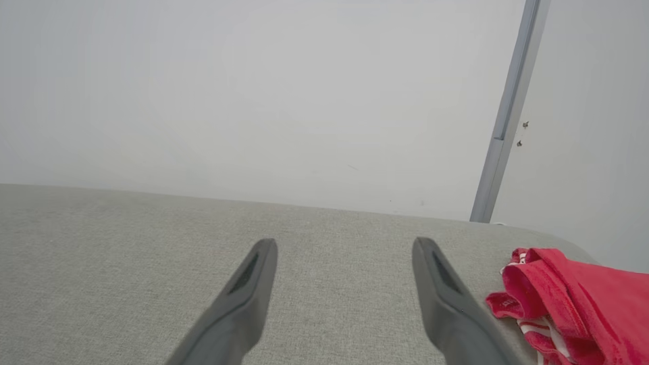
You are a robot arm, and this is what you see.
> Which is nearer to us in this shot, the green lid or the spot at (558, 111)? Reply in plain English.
I don't see any green lid in this image.
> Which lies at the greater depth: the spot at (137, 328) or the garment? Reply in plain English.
The spot at (137, 328) is further.
